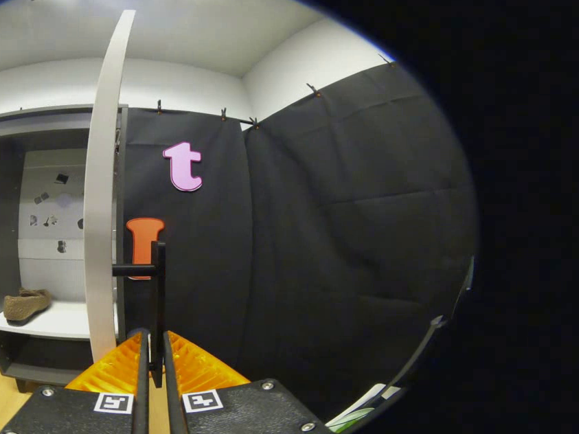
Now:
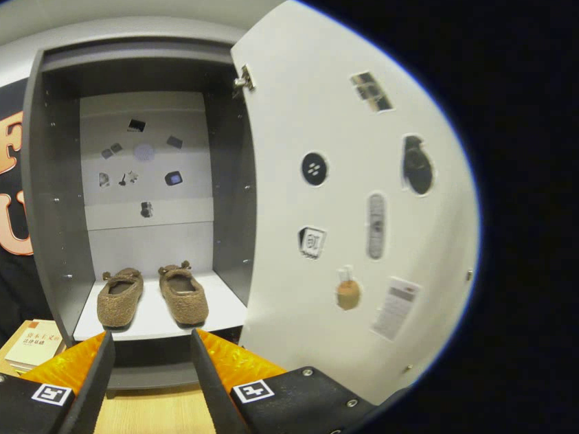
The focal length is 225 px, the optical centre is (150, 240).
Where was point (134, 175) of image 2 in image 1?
[55, 219]
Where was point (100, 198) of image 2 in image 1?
[29, 234]
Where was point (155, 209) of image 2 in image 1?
[68, 246]
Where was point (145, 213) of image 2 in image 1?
[60, 249]
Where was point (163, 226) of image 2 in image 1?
[73, 260]
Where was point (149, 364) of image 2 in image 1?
[49, 368]
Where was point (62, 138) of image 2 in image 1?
[1, 187]
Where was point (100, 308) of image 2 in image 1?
[2, 306]
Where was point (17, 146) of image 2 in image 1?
out of view
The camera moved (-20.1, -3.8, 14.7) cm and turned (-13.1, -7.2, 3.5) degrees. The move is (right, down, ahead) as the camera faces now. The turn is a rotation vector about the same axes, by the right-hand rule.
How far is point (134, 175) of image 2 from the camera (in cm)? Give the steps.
In image 1: (55, 219)
Lens distortion: too large to triangulate
Estimated depth ≈ 57.2 cm
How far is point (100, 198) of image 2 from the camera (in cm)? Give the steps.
In image 1: (29, 234)
Lens distortion: too large to triangulate
Estimated depth ≈ 57.9 cm
